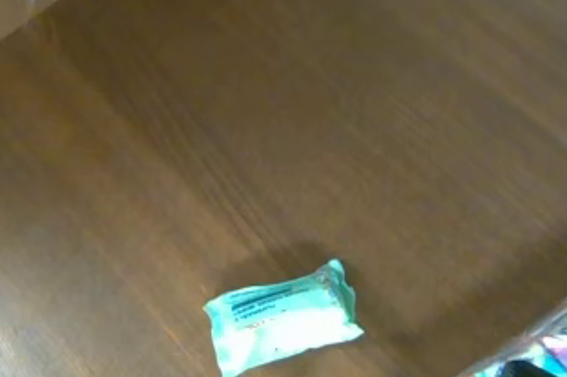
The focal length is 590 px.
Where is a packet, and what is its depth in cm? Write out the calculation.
Pixel: (278, 321)
Edge pixels: (214, 341), (354, 295)
Size in pixels = sqrt((354 - 214)^2 + (341 - 295)^2) = 147 px
Actual size: about 11.5 cm
Distance from the camera = focal length * actual size / size in pixels = 590 * 11.5 / 147 = 46.2 cm
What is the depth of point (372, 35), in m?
0.59
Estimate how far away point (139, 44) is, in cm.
61.5
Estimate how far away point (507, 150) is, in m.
0.53
